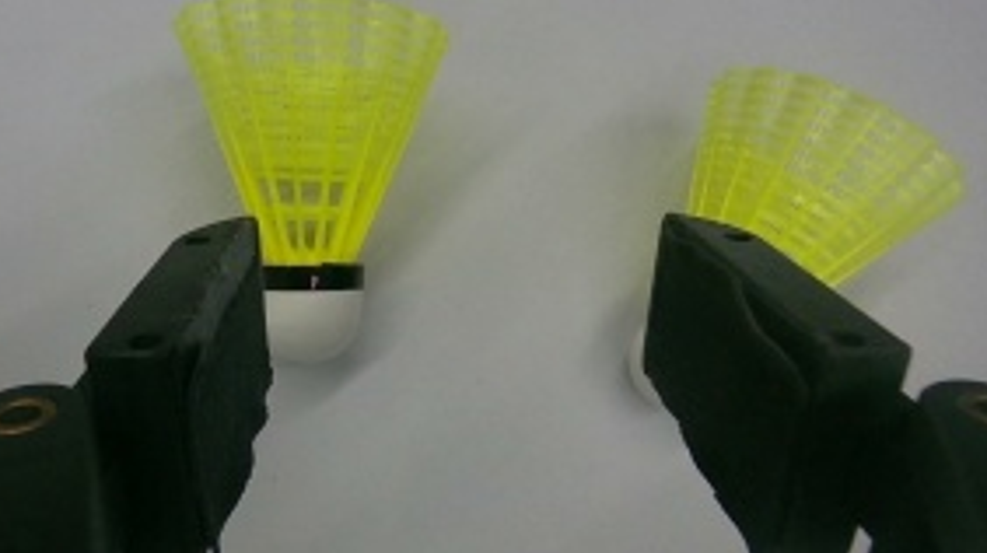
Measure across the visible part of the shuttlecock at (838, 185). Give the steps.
Real span ≈ 5.4 cm
Endpoints: (706, 115), (916, 226)
Apparent span = sqrt((916 - 706)^2 + (226 - 115)^2) = 238 px
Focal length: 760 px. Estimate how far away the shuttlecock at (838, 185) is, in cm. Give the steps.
Distance from the camera = focal length * real span / apparent span = 760 * 5.4 / 238 = 17.2 cm
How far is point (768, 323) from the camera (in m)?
0.08
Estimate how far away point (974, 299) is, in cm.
22.3
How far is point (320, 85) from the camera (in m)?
0.16
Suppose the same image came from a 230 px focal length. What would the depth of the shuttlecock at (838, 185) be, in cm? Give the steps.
Distance from the camera = focal length * real span / apparent span = 230 * 5.4 / 238 = 5.2 cm
